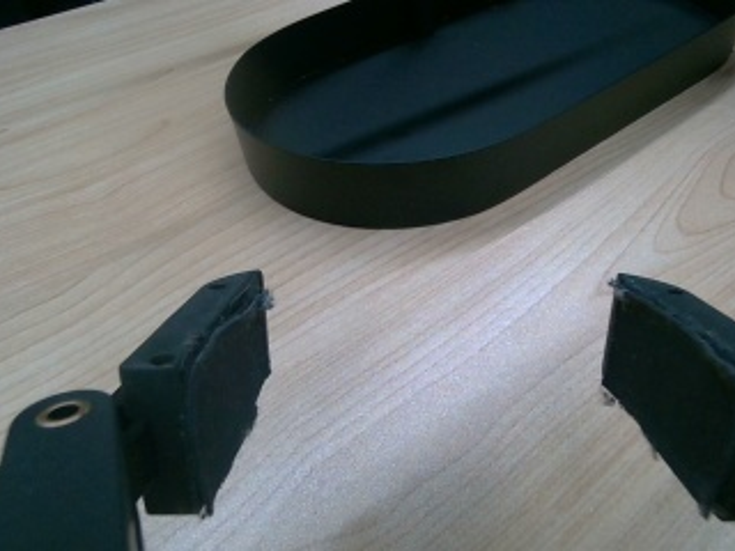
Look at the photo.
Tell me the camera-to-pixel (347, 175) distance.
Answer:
18.2 cm
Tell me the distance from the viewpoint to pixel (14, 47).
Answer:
36.4 cm
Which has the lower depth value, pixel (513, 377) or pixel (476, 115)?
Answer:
pixel (513, 377)
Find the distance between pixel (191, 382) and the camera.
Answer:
7.0 cm
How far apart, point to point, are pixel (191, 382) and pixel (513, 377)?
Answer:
10.5 cm
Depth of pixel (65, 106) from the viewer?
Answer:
29.4 cm
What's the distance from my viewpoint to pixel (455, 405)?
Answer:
14.5 cm
